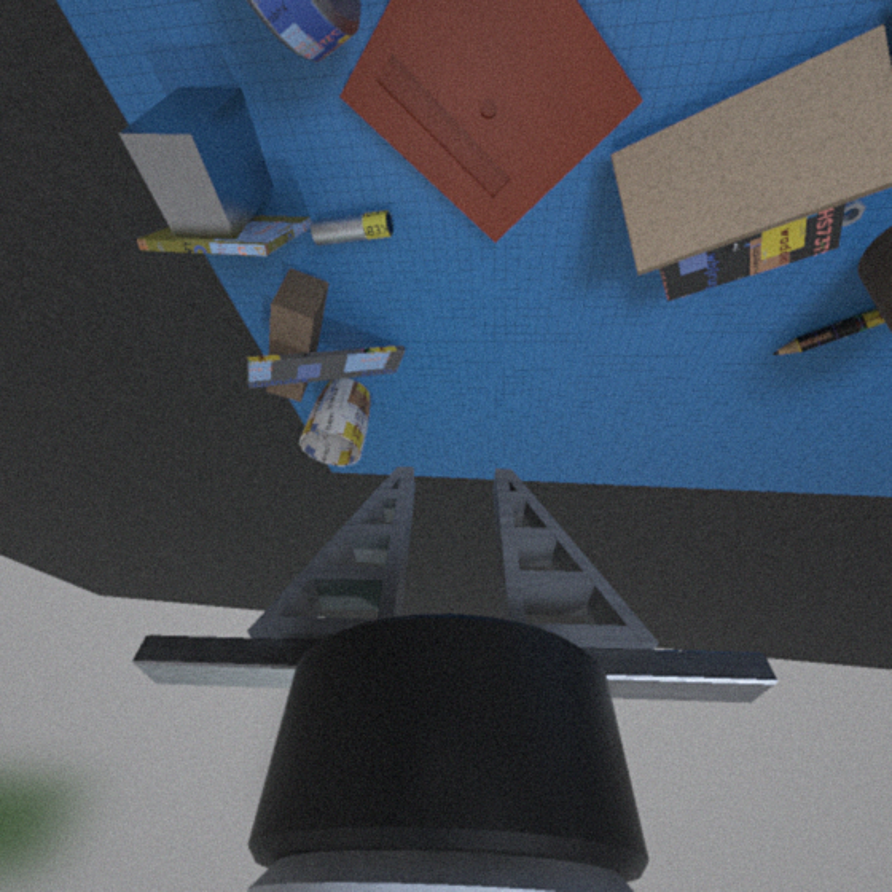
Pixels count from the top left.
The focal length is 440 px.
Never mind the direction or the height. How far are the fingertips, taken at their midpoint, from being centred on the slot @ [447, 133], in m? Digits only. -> 0.040
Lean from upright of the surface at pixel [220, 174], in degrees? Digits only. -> 0
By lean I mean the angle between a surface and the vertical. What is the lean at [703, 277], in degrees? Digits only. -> 90
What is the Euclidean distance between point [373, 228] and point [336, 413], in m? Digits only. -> 0.222
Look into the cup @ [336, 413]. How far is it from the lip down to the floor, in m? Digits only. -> 0.090
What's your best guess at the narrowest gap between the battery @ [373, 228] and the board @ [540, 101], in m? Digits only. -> 0.044
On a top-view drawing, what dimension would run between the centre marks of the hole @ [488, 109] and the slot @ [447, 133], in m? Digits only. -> 0.033
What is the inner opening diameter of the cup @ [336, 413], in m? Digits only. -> 0.072
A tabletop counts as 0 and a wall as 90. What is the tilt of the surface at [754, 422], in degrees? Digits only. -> 0
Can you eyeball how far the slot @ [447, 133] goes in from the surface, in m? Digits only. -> 0.003
